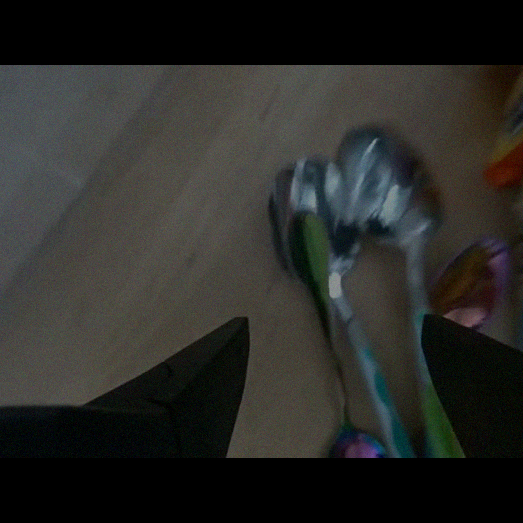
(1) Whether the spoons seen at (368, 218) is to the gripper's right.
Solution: Yes.
